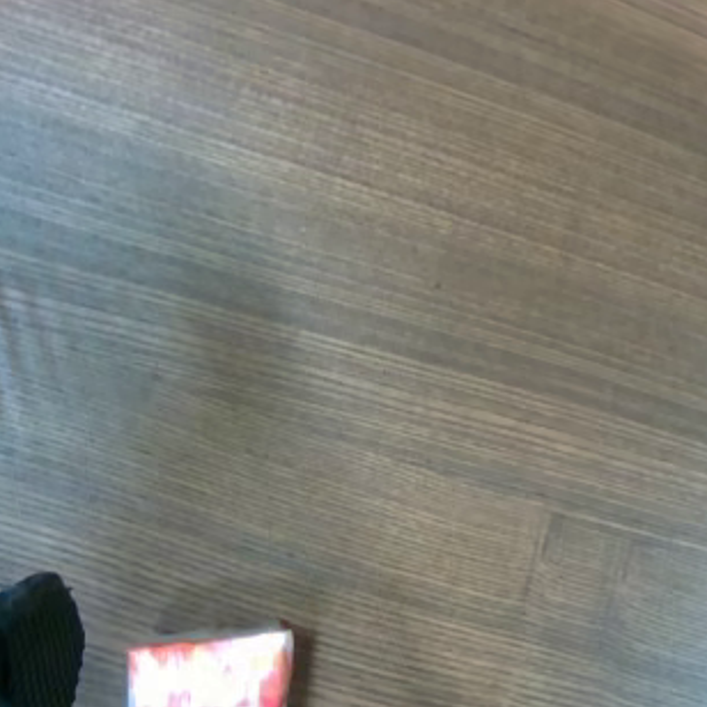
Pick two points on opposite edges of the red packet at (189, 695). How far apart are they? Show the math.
True span ≈ 4.8 cm
Opposite edges: (129, 695), (285, 695)
Apparent span = 285 - 129 = 156 px
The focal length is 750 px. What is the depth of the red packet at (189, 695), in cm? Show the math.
Depth = focal length · true span / apparent span = 750 · 4.8 / 156 = 23.1 cm
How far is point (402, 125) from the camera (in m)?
0.331
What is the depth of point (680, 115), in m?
0.365
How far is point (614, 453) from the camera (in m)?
0.318
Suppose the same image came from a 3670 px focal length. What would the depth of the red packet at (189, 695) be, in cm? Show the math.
Depth = focal length · true span / apparent span = 3670 · 4.8 / 156 = 112.9 cm
